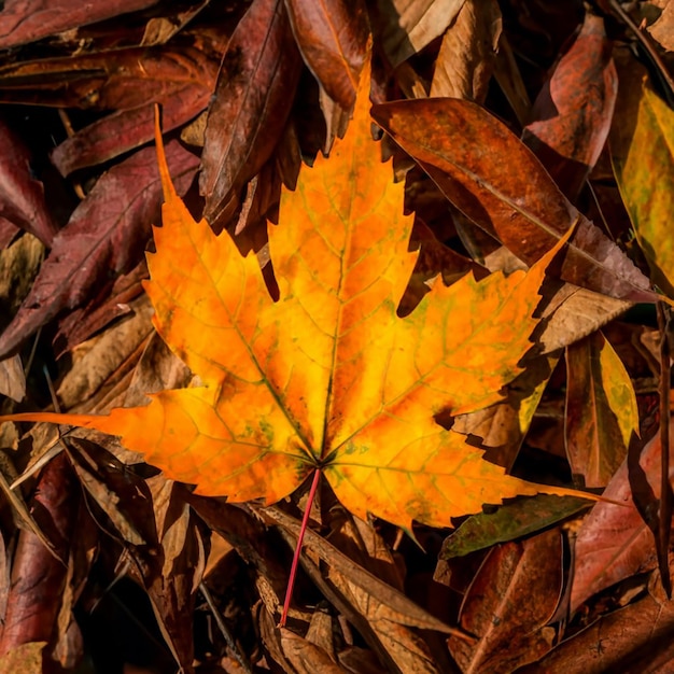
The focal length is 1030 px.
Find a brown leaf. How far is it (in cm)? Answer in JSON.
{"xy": [506, 191], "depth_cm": 21.5}
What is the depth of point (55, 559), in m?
0.237
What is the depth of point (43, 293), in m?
0.234
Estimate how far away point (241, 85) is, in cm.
22.5
